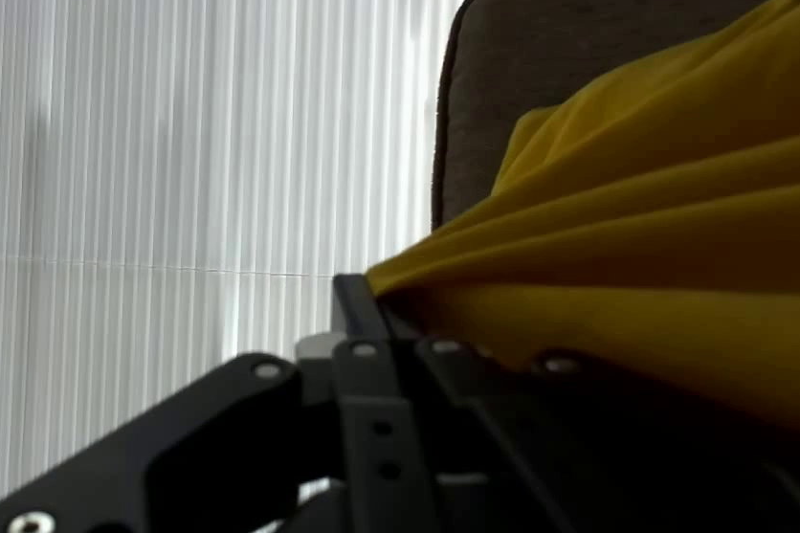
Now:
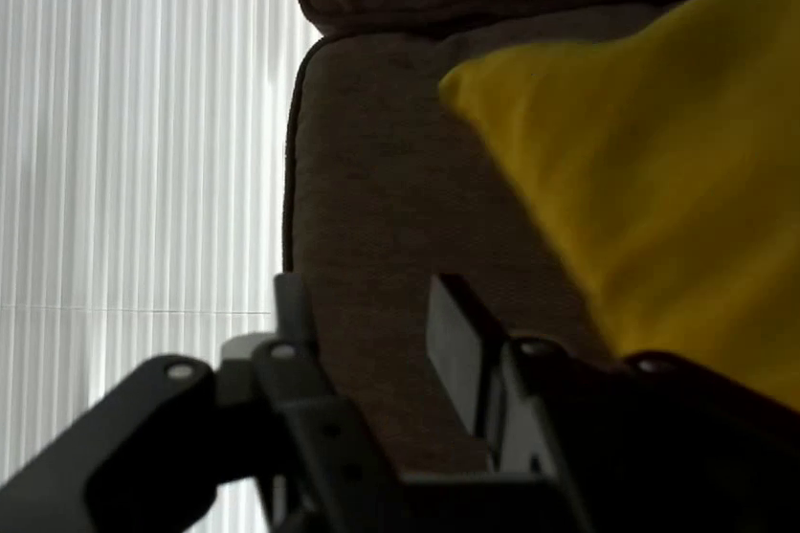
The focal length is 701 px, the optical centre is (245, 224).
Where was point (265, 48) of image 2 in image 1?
[408, 3]
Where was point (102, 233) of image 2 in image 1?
[236, 195]
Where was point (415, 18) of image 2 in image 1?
out of view
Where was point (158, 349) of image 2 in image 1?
[290, 313]
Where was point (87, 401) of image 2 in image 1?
[220, 361]
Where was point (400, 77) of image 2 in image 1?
[574, 22]
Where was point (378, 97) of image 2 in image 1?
[547, 45]
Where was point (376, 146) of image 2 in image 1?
[544, 100]
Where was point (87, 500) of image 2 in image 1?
on the gripper
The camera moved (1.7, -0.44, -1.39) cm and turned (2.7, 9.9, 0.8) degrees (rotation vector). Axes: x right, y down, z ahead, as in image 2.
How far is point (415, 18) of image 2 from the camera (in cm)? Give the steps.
Match in image 1: out of view, so can't triangulate
Estimated depth ≈ 46.9 cm
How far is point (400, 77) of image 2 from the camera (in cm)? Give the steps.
Match in image 1: (574, 22)
Lens distortion: small
Without the rotation = (574, 22) rotated by (-2.7, -9.9, -0.8) degrees = (431, 65)
Parallax in x = 431 - 400 = 31 px
Pixels from centre = 431 - 245 = 186 px
Depth = (focal length × move right - pixels from centre × move ahead) / parallax = (701 × 1.7 - 186 × (-1.39)) / 31 = (1191.7 - (-258.54)) / 31 = 1450.24 / 31 = 46.8 cm
